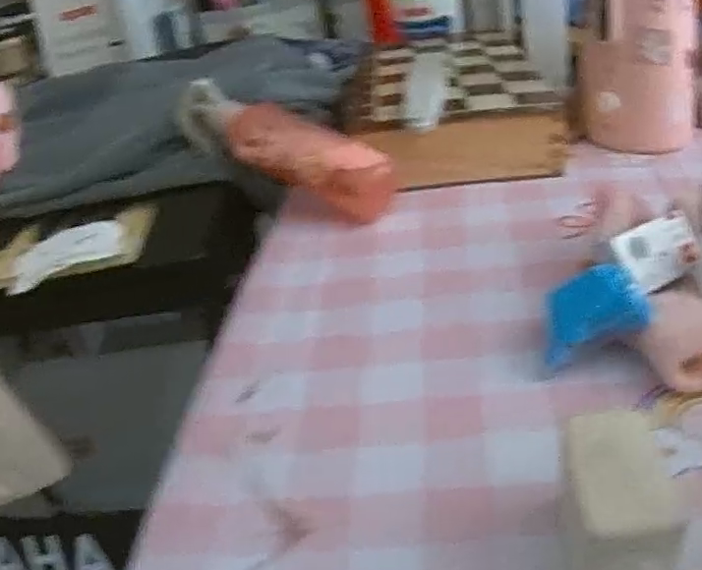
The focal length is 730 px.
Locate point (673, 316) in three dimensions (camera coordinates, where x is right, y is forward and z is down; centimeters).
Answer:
(14.1, 30.3, 1.1)

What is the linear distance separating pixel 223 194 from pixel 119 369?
0.585m

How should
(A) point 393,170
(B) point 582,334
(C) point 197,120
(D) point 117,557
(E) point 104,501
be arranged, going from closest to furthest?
(B) point 582,334 → (A) point 393,170 → (C) point 197,120 → (D) point 117,557 → (E) point 104,501

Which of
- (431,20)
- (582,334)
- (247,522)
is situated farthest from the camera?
(431,20)

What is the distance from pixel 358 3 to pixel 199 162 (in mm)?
406

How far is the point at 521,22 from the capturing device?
2.148 feet

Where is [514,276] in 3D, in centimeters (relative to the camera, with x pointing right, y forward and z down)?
(8.7, 38.6, -0.5)

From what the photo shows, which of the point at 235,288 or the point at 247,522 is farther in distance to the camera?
the point at 235,288

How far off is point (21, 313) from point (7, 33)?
0.619 m

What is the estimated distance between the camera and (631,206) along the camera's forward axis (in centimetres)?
36.4

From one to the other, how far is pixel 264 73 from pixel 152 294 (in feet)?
0.668

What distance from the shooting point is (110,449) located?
43.15 inches

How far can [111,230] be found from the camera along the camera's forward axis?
0.494m

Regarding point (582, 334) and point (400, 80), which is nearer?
point (582, 334)

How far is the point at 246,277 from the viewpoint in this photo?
47.2 centimetres

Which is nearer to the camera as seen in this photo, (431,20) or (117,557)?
(431,20)

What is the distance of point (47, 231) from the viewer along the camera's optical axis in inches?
20.44

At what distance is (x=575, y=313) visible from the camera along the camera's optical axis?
308 millimetres

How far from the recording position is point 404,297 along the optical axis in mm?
385

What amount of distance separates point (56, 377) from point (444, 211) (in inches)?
30.27

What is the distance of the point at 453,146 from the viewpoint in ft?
1.571

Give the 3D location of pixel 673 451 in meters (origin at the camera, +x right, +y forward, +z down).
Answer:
(0.125, 0.260, 0.062)

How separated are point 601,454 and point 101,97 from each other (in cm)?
54.9
